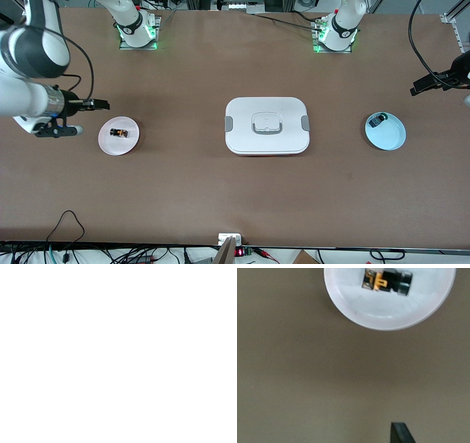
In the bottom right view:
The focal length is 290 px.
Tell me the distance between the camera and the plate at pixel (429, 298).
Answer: Around 43.3 centimetres.
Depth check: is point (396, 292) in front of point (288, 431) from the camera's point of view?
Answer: Yep.
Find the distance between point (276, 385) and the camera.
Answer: About 54.0 centimetres from the camera.
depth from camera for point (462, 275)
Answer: It's about 42.2 centimetres away.
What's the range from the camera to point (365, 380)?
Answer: About 52.7 centimetres.
